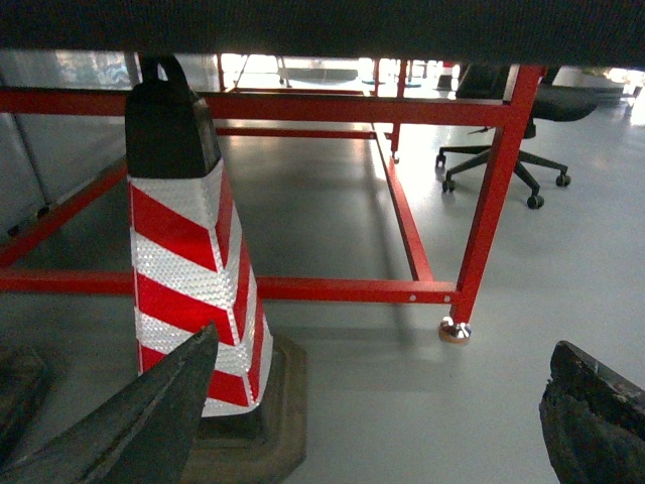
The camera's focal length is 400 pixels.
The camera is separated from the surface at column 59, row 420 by 77.8 centimeters.
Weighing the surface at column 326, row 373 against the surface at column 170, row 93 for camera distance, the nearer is the surface at column 170, row 93.
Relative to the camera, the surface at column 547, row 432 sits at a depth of 10.0 centimeters.
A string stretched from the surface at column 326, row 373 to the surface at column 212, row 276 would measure 43.8 centimeters.
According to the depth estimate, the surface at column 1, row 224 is 120.3 centimeters from the camera.
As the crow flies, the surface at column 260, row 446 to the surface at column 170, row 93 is 59.3 centimeters.
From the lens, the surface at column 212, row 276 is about 57.8 centimeters away.
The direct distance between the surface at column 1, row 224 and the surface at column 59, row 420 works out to 74.8 centimeters.
